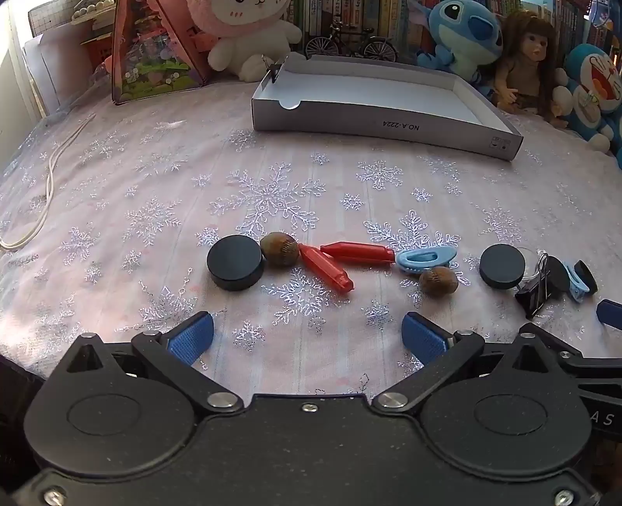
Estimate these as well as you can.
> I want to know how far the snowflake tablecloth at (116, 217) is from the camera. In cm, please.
19.8 cm
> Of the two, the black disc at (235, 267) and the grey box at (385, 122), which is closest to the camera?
The black disc
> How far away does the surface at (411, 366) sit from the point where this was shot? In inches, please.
5.3 in
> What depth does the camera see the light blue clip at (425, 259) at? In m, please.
0.169 m
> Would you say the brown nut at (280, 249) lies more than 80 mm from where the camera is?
Yes
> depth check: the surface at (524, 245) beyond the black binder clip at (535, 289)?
Yes
